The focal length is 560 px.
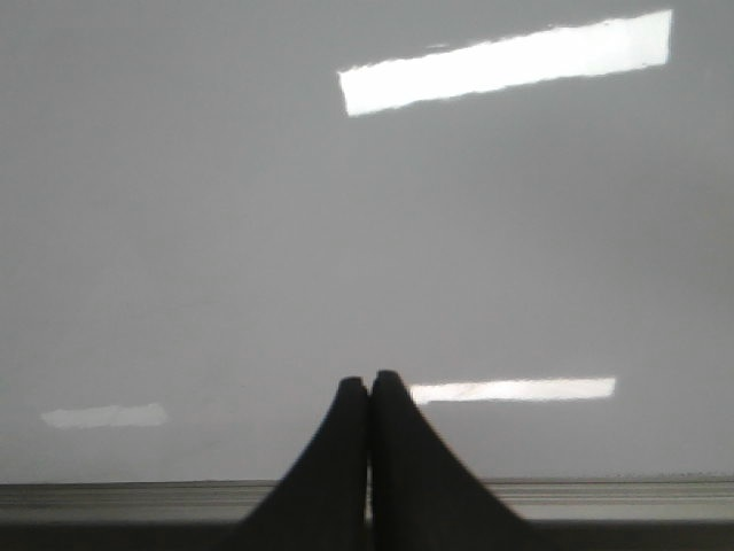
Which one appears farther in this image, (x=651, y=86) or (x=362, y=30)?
(x=362, y=30)

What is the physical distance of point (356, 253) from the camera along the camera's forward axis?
11.33 inches

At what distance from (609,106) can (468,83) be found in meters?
0.071

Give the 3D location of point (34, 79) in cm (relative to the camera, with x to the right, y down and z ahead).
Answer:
(-20.8, -11.3, 35.0)

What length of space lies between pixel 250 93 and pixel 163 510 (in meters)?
0.223

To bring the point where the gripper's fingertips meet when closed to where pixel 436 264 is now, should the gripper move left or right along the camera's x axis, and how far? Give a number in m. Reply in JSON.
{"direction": "right", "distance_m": 0.031}

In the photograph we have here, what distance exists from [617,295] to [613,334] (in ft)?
0.060

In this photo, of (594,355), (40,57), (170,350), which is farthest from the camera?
(40,57)

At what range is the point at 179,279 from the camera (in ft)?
0.995

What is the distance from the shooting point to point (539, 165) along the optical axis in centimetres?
28.0

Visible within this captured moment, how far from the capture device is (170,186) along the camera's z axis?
31.6 cm

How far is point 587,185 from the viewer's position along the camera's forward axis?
0.274 meters

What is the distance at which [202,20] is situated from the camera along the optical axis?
13.14 inches

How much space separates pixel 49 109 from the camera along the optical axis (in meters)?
0.343

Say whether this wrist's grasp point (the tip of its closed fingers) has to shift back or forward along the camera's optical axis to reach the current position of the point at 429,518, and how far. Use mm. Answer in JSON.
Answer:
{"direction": "back", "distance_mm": 51}

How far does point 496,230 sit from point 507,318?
4.4 cm

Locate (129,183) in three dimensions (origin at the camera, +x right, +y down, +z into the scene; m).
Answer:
(-0.138, -0.046, 0.322)

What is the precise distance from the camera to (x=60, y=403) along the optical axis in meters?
0.303

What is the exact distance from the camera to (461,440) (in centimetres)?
26.1

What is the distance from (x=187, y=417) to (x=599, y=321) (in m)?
0.207

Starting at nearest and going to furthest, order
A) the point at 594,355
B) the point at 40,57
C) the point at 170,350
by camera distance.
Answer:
the point at 594,355 → the point at 170,350 → the point at 40,57

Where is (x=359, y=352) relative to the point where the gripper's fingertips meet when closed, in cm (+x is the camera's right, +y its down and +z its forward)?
(-0.7, 1.2, 16.0)

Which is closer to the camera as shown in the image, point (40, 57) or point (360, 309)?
point (360, 309)

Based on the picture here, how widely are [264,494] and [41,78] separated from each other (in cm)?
28.2

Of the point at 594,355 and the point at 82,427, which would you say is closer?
the point at 594,355

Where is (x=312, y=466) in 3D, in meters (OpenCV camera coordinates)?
(-0.008, 0.029, 0.080)

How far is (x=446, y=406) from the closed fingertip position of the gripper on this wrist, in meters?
0.156
